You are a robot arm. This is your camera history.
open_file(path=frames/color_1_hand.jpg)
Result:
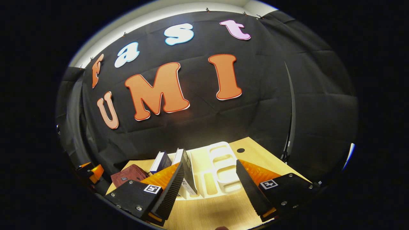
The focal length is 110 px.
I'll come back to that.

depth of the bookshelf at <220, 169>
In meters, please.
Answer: 0.339 m.
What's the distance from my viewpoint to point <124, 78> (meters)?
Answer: 0.436 m.
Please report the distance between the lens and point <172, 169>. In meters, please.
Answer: 0.113 m.
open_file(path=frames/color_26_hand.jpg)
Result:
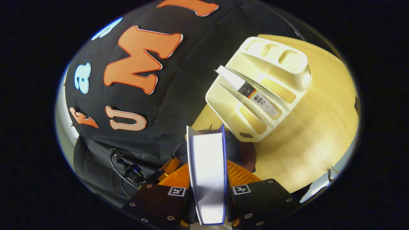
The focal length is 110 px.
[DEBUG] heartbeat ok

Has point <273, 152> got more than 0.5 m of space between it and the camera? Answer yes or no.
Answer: No.
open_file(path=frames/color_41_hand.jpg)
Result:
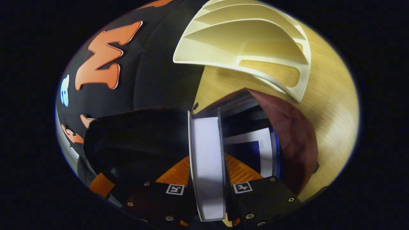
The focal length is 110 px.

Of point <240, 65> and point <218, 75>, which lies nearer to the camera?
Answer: Point <240, 65>.
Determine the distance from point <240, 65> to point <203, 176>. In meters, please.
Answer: 0.301 m.
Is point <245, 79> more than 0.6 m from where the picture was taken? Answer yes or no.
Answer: No.
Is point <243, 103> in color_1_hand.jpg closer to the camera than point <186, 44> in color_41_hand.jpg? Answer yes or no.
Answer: No.
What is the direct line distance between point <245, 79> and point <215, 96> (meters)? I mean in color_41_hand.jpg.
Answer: 0.138 m.
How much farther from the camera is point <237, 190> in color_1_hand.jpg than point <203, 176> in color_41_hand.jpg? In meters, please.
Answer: 0.205 m.
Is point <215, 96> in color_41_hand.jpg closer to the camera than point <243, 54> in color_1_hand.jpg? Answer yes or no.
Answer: Yes.
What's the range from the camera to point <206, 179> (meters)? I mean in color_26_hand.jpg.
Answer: 0.085 m.
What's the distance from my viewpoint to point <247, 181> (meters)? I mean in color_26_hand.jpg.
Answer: 0.075 m.
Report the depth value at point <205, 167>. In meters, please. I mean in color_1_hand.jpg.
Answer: 0.503 m.
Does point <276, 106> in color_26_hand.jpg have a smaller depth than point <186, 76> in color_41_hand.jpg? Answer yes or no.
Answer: Yes.
